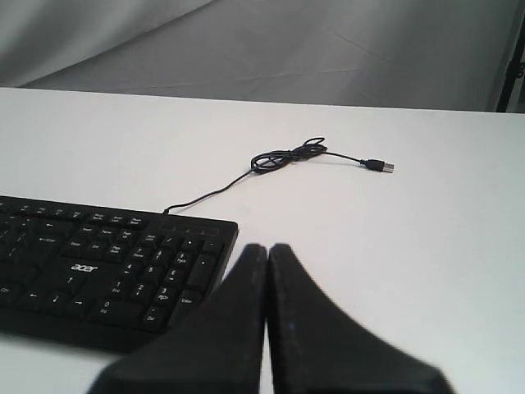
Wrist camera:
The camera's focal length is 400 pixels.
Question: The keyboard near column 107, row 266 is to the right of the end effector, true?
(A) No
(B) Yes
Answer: A

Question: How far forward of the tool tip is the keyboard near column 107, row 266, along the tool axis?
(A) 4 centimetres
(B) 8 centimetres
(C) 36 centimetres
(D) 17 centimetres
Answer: D

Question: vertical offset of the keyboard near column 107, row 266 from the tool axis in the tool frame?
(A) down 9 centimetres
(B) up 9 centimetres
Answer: A

